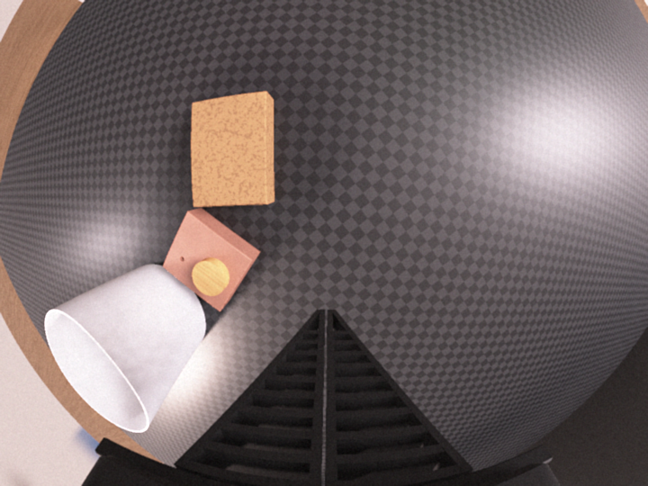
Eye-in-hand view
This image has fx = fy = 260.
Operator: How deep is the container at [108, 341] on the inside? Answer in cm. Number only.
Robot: 11
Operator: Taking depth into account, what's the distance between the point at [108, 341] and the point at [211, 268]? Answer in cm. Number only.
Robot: 9
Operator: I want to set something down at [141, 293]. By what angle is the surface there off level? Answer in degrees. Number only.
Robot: 87
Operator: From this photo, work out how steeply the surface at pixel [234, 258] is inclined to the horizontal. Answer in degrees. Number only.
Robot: 0
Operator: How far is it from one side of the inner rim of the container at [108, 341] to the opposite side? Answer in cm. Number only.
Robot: 11
